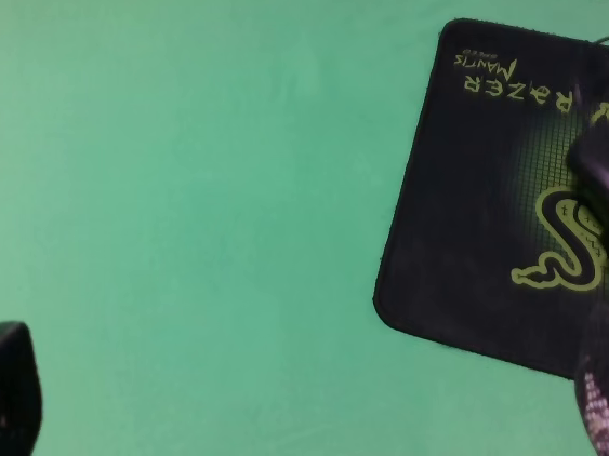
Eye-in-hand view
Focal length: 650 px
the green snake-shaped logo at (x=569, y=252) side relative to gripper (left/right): Right.
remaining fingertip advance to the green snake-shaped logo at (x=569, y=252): 23.8 centimetres.
